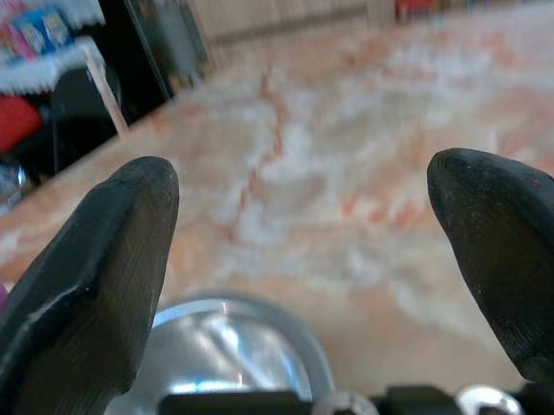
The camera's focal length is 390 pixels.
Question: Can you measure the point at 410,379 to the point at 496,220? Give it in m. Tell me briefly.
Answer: approx 0.112 m

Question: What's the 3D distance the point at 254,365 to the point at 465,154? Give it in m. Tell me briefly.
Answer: Somewhere around 0.125 m.

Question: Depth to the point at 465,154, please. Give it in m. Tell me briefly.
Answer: 0.091 m, roughly.

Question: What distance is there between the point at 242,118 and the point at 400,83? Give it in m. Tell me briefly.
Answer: Looks like 0.219 m.

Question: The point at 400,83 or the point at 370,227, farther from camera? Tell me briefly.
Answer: Probably the point at 400,83.

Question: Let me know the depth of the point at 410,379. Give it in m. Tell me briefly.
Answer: 0.162 m.

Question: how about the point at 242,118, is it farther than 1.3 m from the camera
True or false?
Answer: False.

